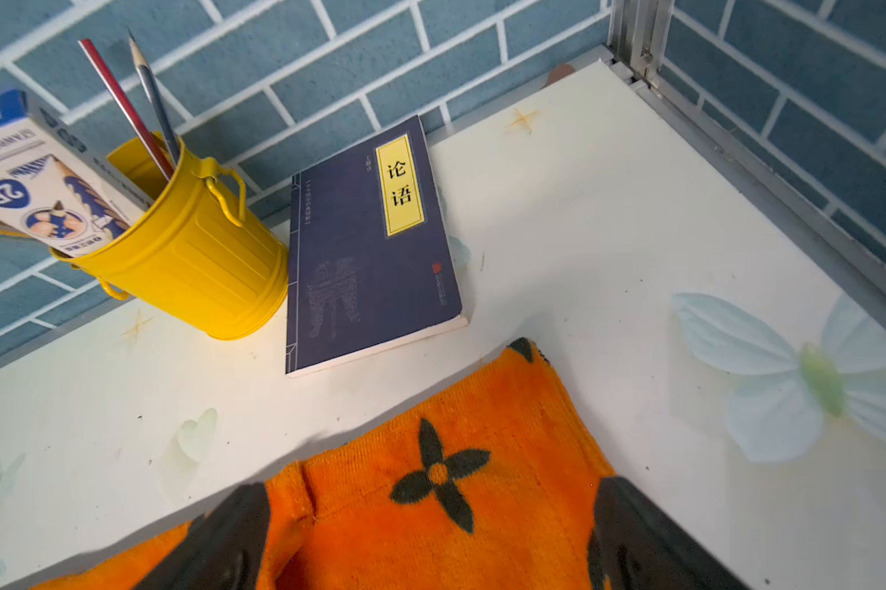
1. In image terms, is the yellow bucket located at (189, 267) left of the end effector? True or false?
true
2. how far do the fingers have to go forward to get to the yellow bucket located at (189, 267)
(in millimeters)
around 156 millimeters
